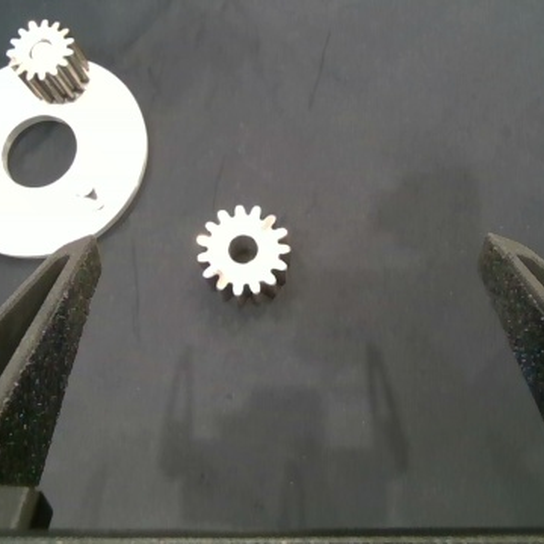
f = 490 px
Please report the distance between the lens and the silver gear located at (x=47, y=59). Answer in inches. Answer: ~11.6 in
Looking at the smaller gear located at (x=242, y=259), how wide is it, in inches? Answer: ~1.9 in
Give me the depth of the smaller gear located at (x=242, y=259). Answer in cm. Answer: ~27.8 cm
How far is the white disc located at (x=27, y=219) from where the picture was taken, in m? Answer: ~0.305 m
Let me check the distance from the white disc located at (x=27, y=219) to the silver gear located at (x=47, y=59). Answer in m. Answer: ~0.098 m
